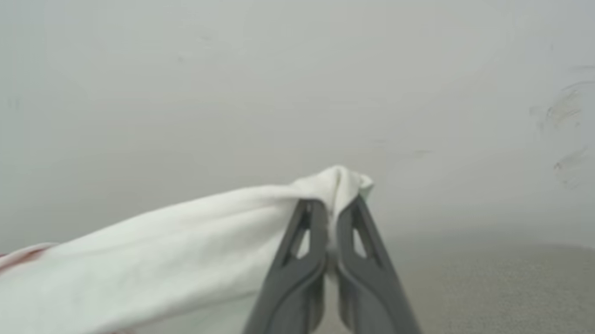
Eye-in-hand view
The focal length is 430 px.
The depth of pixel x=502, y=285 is 46 centimeters.
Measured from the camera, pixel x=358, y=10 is 50 centimeters away.
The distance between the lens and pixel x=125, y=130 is 62 centimeters.
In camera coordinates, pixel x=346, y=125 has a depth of 58 centimeters.
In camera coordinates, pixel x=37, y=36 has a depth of 55 centimeters.
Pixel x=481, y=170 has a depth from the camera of 60 centimeters.
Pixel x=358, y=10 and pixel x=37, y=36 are 40 centimeters apart.
